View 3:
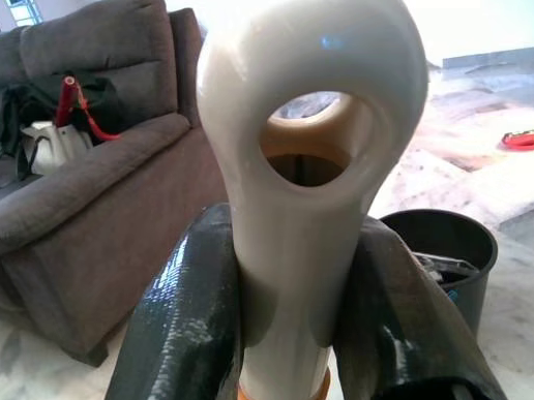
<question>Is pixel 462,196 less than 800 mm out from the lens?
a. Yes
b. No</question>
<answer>b. No</answer>
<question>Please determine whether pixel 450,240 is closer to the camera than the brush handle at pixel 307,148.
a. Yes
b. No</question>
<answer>b. No</answer>
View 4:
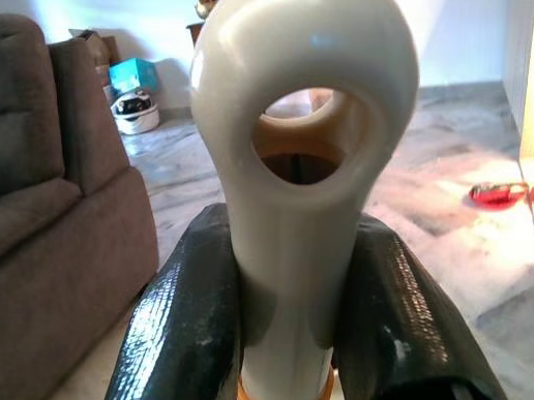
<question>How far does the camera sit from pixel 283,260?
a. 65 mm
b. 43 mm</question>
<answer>a. 65 mm</answer>
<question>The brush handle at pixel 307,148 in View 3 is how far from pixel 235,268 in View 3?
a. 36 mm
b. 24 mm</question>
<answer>b. 24 mm</answer>
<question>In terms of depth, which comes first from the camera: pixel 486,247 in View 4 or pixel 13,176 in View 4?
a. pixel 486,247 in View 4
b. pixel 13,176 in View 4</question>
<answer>b. pixel 13,176 in View 4</answer>
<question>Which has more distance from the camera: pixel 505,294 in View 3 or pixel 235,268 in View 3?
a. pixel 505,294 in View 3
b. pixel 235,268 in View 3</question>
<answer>a. pixel 505,294 in View 3</answer>
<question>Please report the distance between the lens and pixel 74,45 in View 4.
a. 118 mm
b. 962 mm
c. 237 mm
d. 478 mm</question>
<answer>b. 962 mm</answer>
